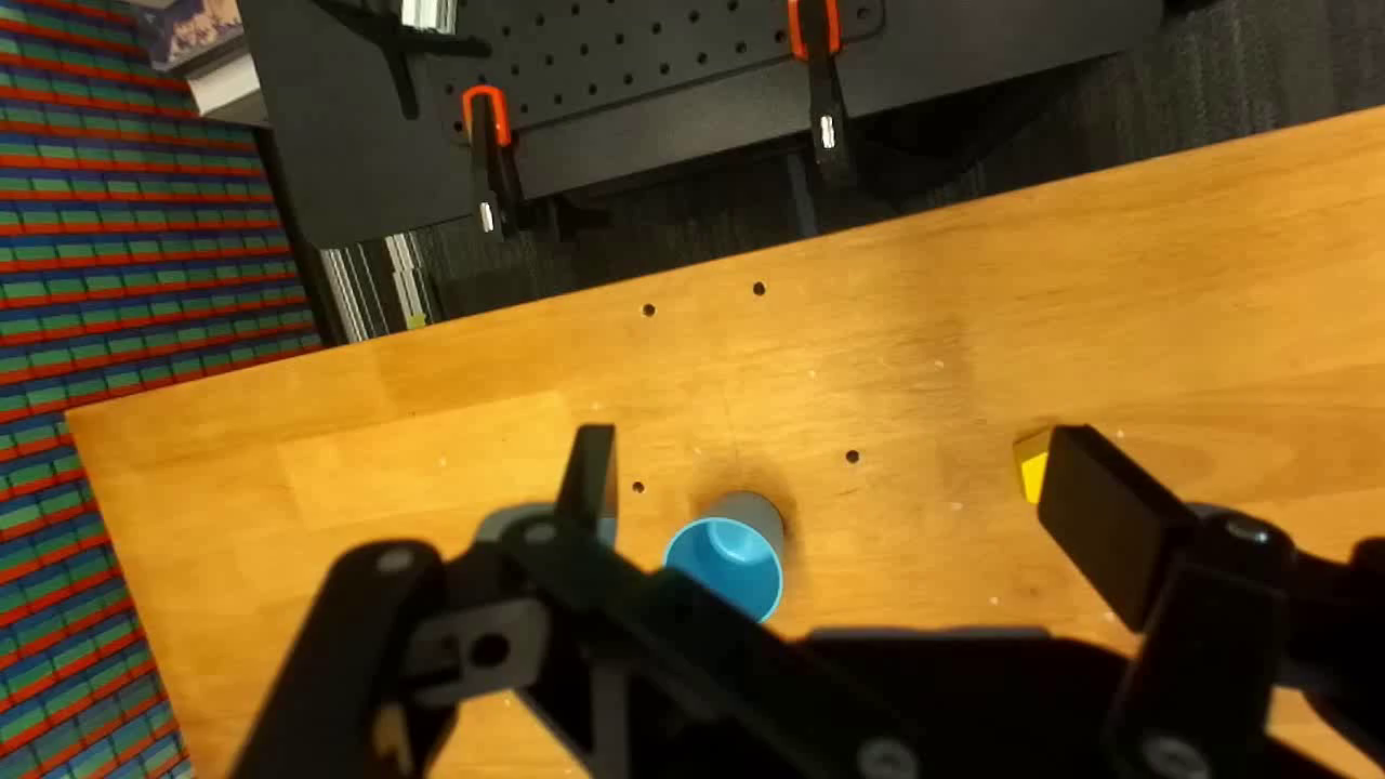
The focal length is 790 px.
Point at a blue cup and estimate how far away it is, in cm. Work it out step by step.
Position in the image: (723, 550)
Edge pixels: (697, 521), (783, 573)
Size in pixels = √((783 - 697)² + (573 - 521)²) = 100 px
True size ≈ 7.1 cm
Distance from the camera = focal length · true size / size in pixels = 790 · 7.1 / 100 = 56.1 cm
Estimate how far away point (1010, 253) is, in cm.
49.2
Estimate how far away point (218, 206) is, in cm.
124.9
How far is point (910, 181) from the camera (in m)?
1.186
